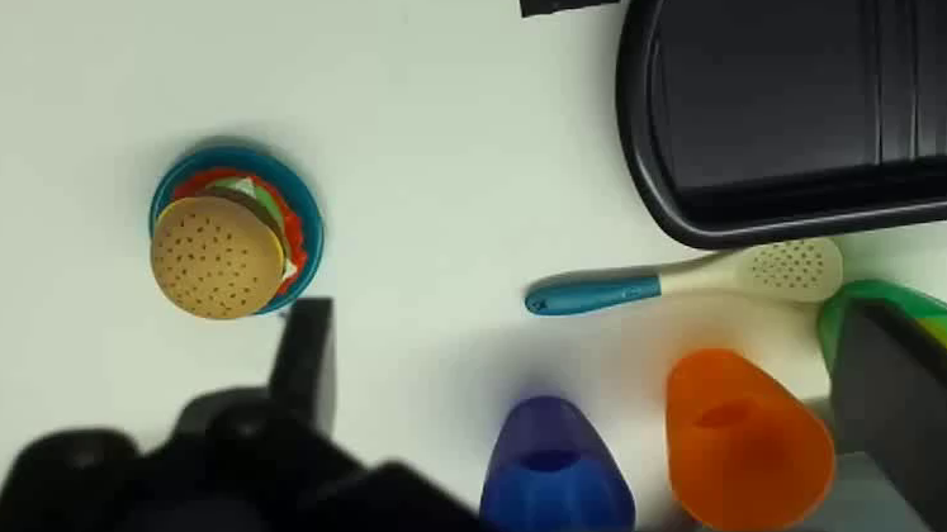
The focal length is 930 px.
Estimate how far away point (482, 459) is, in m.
0.563
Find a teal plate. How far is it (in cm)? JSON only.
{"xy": [308, 221], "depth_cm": 51.1}
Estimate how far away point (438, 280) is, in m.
0.530
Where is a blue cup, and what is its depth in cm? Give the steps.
Position in the image: (555, 480)
Edges: (485, 475), (614, 460)
Apparent size = √((614 − 485)² + (475 − 460)²) = 130 px
True size ≈ 6.6 cm
Depth = focal length × true size / apparent size = 930 × 6.6 / 130 = 47.2 cm
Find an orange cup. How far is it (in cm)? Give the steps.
Position in the image: (746, 449)
Edges: (666, 442), (832, 437)
Apparent size = √((832 − 666)² + (442 − 437)²) = 166 px
True size ≈ 7.7 cm
Depth = focal length × true size / apparent size = 930 × 7.7 / 166 = 43.1 cm
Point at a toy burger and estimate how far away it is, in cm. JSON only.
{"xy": [218, 256], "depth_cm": 46.8}
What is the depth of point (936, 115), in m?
0.474
